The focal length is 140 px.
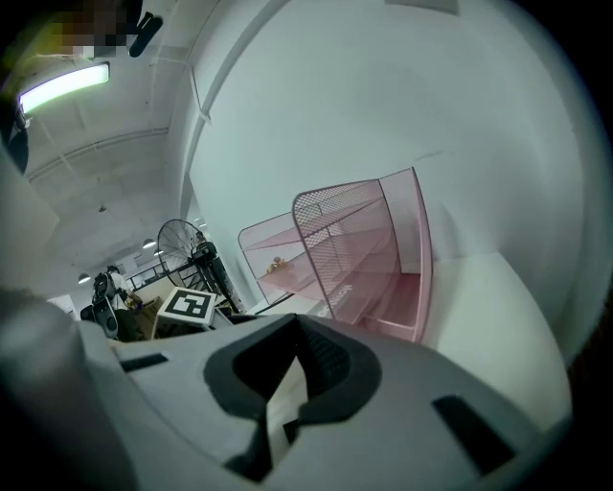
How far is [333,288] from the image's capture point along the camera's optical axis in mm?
175

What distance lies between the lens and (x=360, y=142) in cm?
37.1

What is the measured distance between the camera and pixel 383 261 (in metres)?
0.29

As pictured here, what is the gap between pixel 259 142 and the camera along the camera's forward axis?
611 millimetres

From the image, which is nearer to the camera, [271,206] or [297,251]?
[297,251]

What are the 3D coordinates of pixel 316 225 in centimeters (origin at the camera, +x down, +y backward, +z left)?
(-2.2, -16.4, -1.6)

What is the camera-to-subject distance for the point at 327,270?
170mm

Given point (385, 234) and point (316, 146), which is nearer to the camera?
point (385, 234)

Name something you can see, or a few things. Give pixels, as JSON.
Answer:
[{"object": "pink mesh desk organizer", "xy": [383, 250]}]

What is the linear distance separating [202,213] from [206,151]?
81.5 cm

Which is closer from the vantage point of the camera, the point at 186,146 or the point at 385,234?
the point at 385,234

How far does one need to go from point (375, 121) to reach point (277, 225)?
42.0 centimetres

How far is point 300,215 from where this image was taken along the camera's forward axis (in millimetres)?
151

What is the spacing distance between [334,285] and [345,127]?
18.81 inches

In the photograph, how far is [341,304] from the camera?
18.4 centimetres

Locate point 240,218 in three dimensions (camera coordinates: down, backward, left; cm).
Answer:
(-19.4, -98.2, 44.3)

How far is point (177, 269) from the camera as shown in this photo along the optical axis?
2.12m

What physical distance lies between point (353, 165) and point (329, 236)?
0.36 meters
